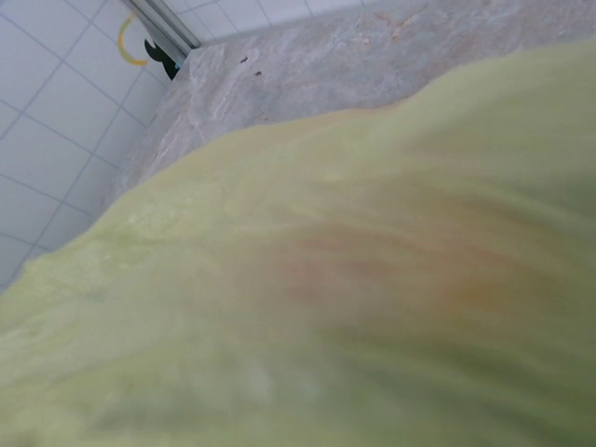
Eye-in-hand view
> Now find how far the spot at [3, 132] is from the spot at [155, 168]. Give it in millimetres. No need to be exact.
204
> How far off is the spot at [424, 45] from whoever took this picture? Give it in millimetres. No need to be exact.
314
> Need depth of the spot at [70, 218] from the camera. Give it in millimetres. No need to be exact.
544
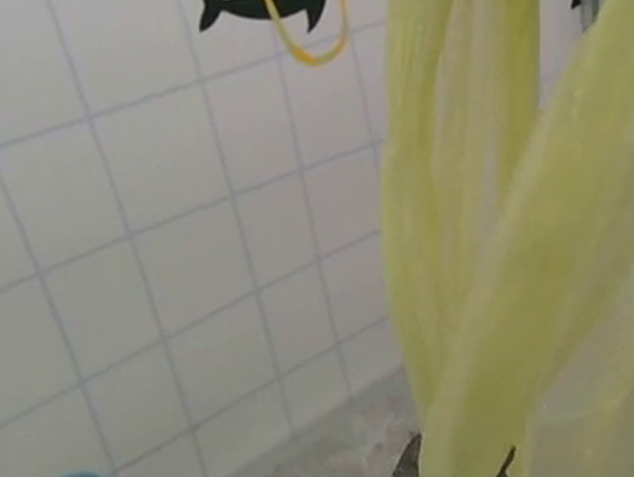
> Now find how far the spot at [166, 80] is from the spot at [353, 194]. Give it in millimetres. No need to be exact.
183
> How far off is the spot at [274, 58] from whoever took this picture? Give it in millimetres. No need to be exact.
591
> Need depth of the spot at [166, 80] from the camera. Give it in millimetres. No need to be exact.
550
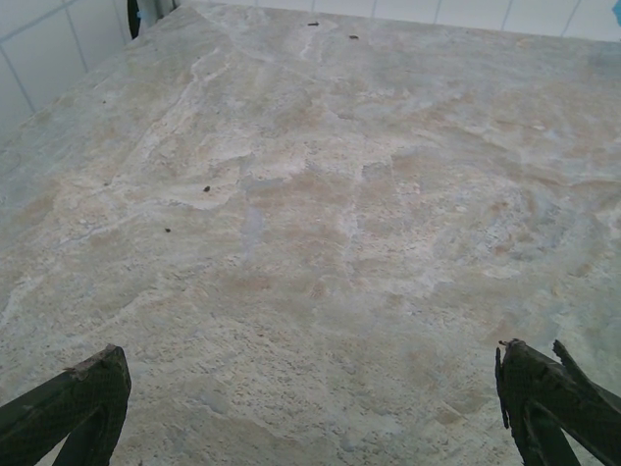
> Now find how far the spot at [192, 188] is from the spot at [37, 169]. Give it in millimetres. No need to be exact.
94
> How far off is the spot at [286, 306] from whoever took this picture? Give it in millimetres. No need to be exact.
163
> Need depth of the spot at [192, 323] from the camera. Give it in millimetres. No need to be exact.
155
